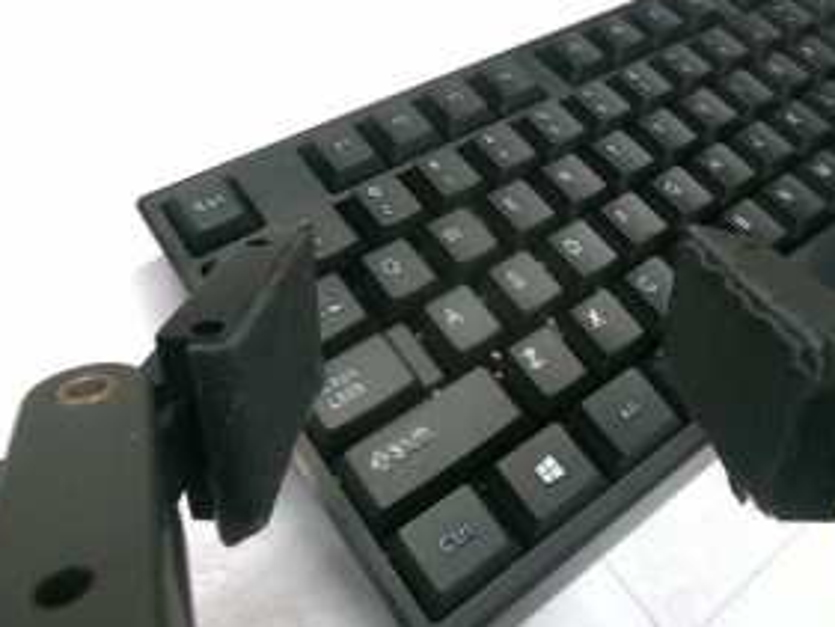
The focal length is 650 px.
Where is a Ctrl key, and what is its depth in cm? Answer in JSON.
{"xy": [453, 548], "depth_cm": 12.2}
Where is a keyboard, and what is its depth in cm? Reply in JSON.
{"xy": [821, 117], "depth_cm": 20.4}
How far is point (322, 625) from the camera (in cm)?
12.9
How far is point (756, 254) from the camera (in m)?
0.098
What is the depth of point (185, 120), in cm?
19.7
